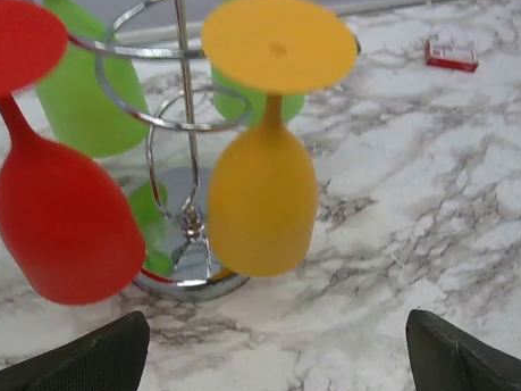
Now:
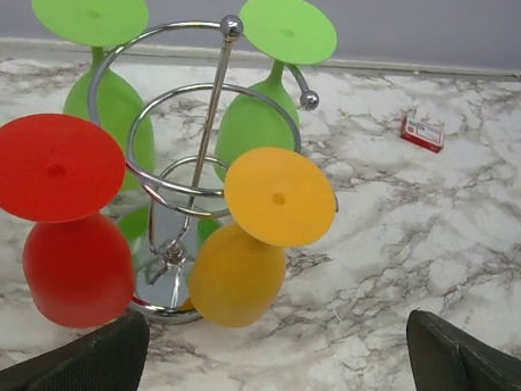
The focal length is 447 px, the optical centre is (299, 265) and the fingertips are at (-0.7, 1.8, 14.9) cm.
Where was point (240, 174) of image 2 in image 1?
[221, 30]
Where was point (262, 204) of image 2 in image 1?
[257, 56]
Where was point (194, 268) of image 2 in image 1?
[210, 209]
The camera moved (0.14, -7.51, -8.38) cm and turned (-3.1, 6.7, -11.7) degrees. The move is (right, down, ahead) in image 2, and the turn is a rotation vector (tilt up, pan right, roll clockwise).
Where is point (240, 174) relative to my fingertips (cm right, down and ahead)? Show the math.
Match in image 1: (221, 30)
Lens distortion: small
With the camera's turn undone = (221, 30) rotated by (3.1, -6.7, 11.7) degrees = (218, -24)
Shift in y = -24 - 174 = -198 px
Pixels from centre = -24 - 265 = -289 px
Depth = (focal length * move down - pixels from centre * move ahead) / shift = (447 * (-7.51) - (-289) * (-8.38)) / (-198) = (-3356.97 - 2421.82) / (-198) = -5778.79 / (-198) = 29.2 cm
Right of the camera = (x - centre x) * depth / focal length = (240 - 299) * 29.2 / 447 = -3.9 cm
Down from the camera = (y - centre y) * depth / focal length = (174 - 265) * 29.2 / 447 = -5.9 cm
From the fingertips = (right, down, depth) - fingertips = (-3.9, -5.9, 29.2) - (-0.7, 1.8, 14.9) = (-3.2, -7.7, 14.3) cm
Between the fingers? no
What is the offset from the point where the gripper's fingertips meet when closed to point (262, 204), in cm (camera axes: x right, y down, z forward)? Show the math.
Match in image 1: (257, 56)
Lens distortion: small
With the camera's turn undone = (257, 56) rotated by (3.1, -6.7, 11.7) degrees = (250, 13)
Shift in y = 13 - 204 = -191 px
Pixels from centre = 13 - 265 = -252 px
Depth = (focal length * move down - pixels from centre * move ahead) / shift = (447 * (-7.51) - (-252) * (-8.38)) / (-191) = (-3356.97 - 2111.76) / (-191) = -5468.73 / (-191) = 28.6 cm
Right of the camera = (x - centre x) * depth / focal length = (262 - 299) * 28.6 / 447 = -2.4 cm
Down from the camera = (y - centre y) * depth / focal length = (204 - 265) * 28.6 / 447 = -3.9 cm
From the fingertips = (right, down, depth) - fingertips = (-2.4, -3.9, 28.6) - (-0.7, 1.8, 14.9) = (-1.7, -5.7, 13.7) cm
Between the fingers? no
